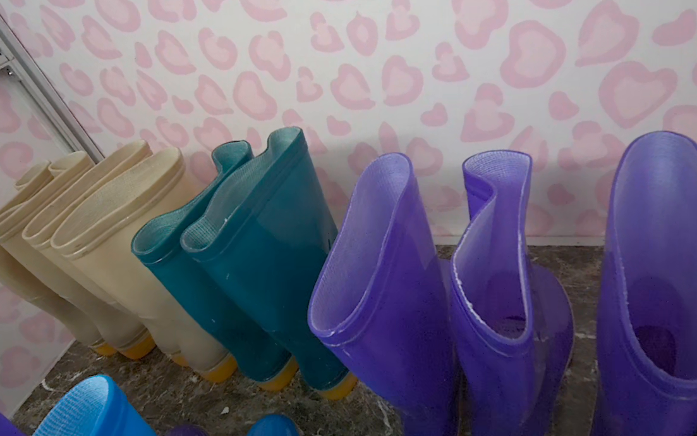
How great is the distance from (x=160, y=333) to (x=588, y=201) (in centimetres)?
60.1

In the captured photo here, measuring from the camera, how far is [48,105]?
2.533ft

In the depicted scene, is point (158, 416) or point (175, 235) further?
point (158, 416)

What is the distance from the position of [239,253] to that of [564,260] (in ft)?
1.42

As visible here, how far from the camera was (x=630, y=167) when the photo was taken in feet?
0.88

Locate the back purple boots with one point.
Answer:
(656, 291)

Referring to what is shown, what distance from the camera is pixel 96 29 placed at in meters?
0.67

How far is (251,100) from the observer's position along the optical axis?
2.146 ft

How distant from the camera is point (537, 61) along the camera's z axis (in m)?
0.48

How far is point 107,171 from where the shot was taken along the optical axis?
21.25 inches

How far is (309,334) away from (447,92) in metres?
0.33

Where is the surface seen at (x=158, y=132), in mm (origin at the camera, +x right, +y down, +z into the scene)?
(-329, -138, 761)

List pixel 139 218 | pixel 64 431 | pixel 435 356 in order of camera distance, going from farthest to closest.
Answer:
pixel 139 218
pixel 435 356
pixel 64 431

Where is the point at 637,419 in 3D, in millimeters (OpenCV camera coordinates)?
(153, 99, 214)

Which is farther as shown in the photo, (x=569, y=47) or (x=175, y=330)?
(x=175, y=330)

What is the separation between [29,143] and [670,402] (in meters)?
0.93

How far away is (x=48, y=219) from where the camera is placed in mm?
491

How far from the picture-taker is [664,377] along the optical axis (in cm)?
17.4
